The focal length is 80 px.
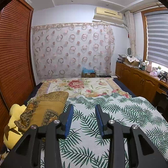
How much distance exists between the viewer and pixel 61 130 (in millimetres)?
66

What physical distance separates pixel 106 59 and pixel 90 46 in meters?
0.597

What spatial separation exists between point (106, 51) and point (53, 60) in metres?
1.480

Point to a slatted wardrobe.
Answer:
[10,62]

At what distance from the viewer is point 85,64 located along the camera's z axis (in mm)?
2126

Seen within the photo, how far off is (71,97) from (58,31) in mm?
1731

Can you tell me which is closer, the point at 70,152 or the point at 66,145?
the point at 70,152

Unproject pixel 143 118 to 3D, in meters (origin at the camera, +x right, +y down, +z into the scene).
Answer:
(0.316, 0.179, 0.305)

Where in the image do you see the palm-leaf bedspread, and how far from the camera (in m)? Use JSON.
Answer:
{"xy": [118, 116], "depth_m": 0.344}

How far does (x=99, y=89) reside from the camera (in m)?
1.169

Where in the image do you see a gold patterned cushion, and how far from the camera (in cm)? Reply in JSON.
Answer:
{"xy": [46, 109], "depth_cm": 27.7}

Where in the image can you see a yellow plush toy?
(14,121)

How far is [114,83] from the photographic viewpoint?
53.87 inches

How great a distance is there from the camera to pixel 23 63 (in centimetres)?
83.8

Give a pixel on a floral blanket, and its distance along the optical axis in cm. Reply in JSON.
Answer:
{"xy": [85, 86], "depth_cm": 124.9}

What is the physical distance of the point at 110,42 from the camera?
193.7 cm

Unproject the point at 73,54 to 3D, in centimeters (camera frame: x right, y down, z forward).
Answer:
(-26.6, -78.6, 196.6)

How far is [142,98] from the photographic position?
1.502 feet

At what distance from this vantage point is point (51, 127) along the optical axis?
0.065m

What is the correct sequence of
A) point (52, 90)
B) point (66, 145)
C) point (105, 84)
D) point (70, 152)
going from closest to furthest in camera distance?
point (70, 152) < point (66, 145) < point (52, 90) < point (105, 84)

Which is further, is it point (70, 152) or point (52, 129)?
point (70, 152)

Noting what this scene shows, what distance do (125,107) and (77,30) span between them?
2.045 m
